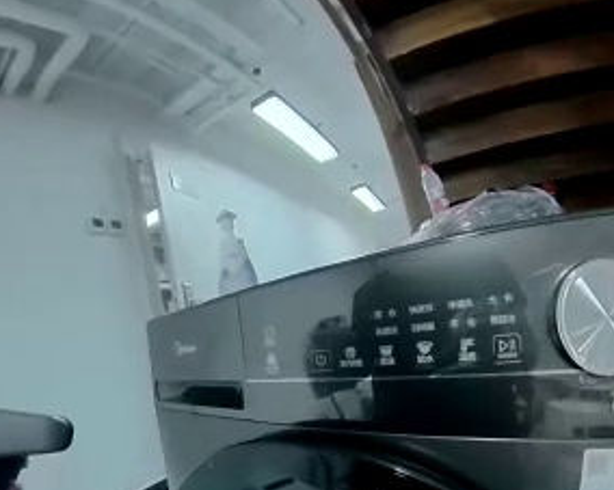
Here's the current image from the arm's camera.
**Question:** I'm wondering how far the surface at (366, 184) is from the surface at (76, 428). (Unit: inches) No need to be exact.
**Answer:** 159 inches

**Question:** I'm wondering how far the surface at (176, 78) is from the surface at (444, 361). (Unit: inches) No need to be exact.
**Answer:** 91 inches

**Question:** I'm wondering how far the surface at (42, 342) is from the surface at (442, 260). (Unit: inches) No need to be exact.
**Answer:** 56 inches

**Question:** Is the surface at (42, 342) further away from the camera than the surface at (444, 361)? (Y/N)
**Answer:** Y

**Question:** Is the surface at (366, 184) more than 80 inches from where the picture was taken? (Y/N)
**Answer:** Y

